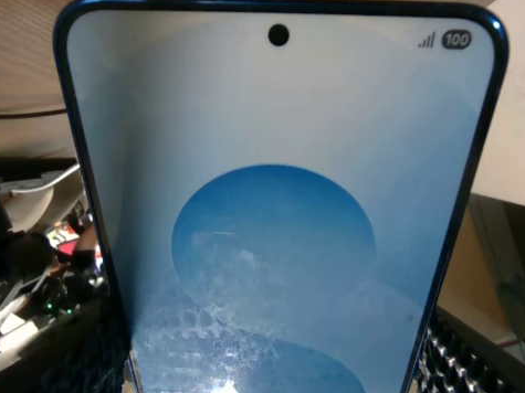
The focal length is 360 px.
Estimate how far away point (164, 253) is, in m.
0.076
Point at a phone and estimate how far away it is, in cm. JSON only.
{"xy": [279, 118], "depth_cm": 6.3}
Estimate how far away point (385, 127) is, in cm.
6.3
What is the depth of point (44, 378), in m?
0.060
